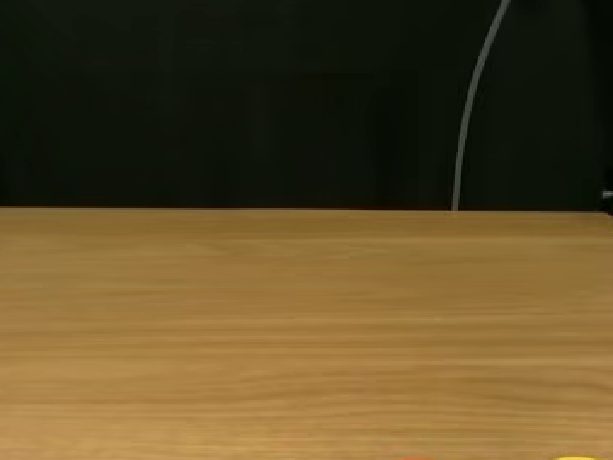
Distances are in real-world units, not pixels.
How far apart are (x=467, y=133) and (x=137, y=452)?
0.477 metres

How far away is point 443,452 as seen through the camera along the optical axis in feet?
1.082

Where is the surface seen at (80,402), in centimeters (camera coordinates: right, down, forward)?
(-12.7, 9.8, 36.8)

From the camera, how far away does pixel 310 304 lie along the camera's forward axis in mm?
469

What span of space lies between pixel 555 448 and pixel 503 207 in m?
0.408

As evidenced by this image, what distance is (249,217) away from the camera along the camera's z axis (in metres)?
0.613

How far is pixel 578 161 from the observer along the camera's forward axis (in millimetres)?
688

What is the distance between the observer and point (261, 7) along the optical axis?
0.635 metres

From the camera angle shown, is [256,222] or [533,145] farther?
[533,145]

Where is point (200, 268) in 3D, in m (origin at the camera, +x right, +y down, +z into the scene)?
(-0.083, 0.030, 0.521)

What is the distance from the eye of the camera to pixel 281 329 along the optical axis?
43.8 centimetres

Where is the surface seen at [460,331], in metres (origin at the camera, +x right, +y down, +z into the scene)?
(0.101, 0.067, 0.435)

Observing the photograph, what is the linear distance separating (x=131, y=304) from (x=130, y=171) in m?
0.256

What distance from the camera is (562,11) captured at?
638mm

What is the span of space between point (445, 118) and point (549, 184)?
5.22 inches

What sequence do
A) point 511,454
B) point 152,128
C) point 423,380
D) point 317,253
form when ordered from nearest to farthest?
1. point 511,454
2. point 423,380
3. point 317,253
4. point 152,128

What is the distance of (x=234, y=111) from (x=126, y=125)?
0.357ft

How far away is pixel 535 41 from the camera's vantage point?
647 millimetres

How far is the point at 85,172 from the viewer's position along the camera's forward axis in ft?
2.274

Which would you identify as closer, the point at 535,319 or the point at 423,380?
the point at 423,380

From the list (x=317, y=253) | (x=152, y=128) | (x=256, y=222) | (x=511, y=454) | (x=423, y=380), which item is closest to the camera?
(x=511, y=454)

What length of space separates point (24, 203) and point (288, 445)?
0.490 metres

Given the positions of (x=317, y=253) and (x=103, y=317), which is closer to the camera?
(x=103, y=317)
